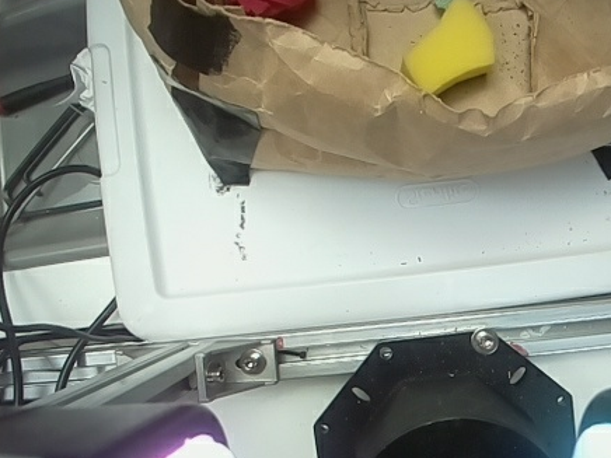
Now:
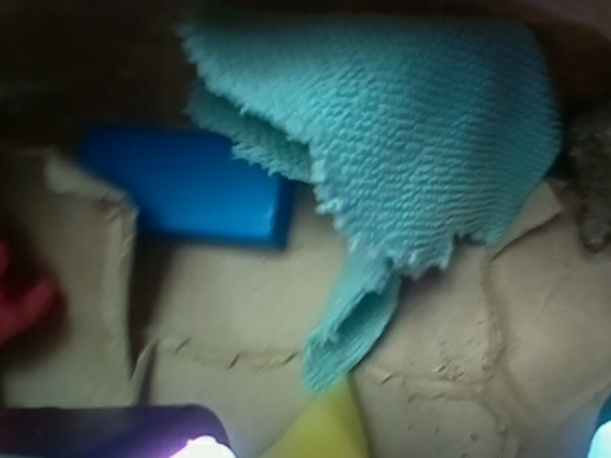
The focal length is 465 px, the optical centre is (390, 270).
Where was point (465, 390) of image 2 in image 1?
[510, 4]
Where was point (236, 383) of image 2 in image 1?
[406, 16]
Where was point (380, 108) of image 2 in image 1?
out of view
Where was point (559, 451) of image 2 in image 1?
[555, 23]
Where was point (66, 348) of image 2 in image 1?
[319, 15]
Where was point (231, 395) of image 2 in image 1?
[405, 22]
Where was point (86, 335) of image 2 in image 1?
[328, 8]
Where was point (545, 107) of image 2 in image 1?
out of view
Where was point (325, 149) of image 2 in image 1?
out of view
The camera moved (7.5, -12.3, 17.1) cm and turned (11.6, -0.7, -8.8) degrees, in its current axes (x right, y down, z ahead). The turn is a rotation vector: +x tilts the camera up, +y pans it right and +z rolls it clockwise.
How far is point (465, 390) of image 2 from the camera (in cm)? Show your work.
In image 1: (510, 4)
Lens distortion: too large to triangulate
Depth ≈ 12.6 cm
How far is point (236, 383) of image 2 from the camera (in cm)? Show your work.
In image 1: (406, 16)
Lens distortion: small
Corrected for the turn = (406, 16) rotated by (-11.6, 0.7, 8.8) degrees = (439, 132)
Parallax in y = 132 - 383 = -251 px
Pixels from centre = 132 - 270 = -138 px
Depth = (focal length * move down - pixels from centre * move ahead) / parallax = (465 * (-12.3) - (-138) * 17.1) / (-251) = (-5719.5 - (-2359.8)) / (-251) = -3359.7 / (-251) = 13.4 cm
